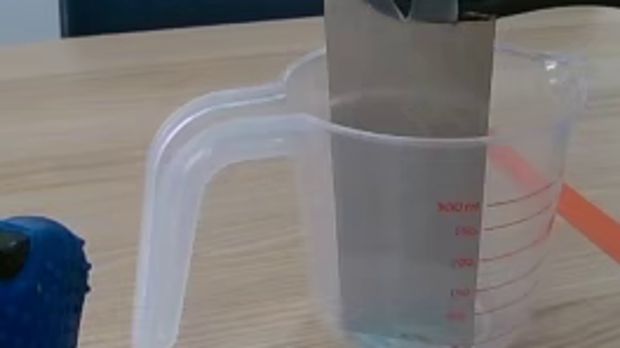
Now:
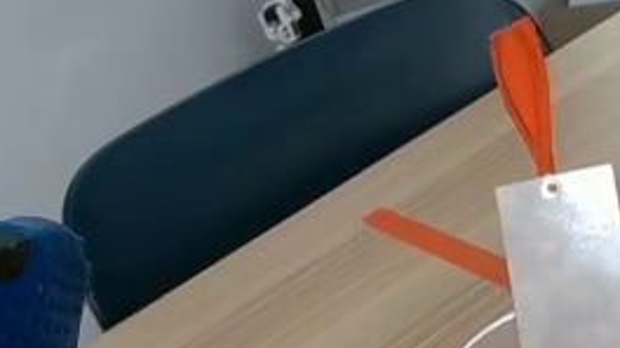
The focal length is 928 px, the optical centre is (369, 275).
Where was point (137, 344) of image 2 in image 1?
[80, 54]
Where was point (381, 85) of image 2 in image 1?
out of view
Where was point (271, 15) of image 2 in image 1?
out of view
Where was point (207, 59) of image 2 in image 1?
out of view
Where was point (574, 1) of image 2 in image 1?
out of view
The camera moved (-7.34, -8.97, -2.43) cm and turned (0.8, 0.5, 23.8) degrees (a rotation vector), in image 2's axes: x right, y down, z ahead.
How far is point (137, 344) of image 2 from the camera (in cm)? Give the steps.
In image 1: (80, 54)
Lens distortion: small
Corrected for the turn = (80, 54) rotated by (-0.8, -0.5, -23.8) degrees = (10, 204)
Parallax in y = 204 - 344 = -140 px
Pixels from centre = 204 - 275 = -71 px
Depth = (focal length * move down - pixels from centre * move ahead) / parallax = (928 * (-8.97) - (-71) * (-2.43)) / (-140) = (-8324.16 - 172.53) / (-140) = -8496.69 / (-140) = 60.7 cm
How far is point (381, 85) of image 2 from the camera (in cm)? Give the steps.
In image 1: out of view, so can't triangulate
Depth by eye: about 78.9 cm
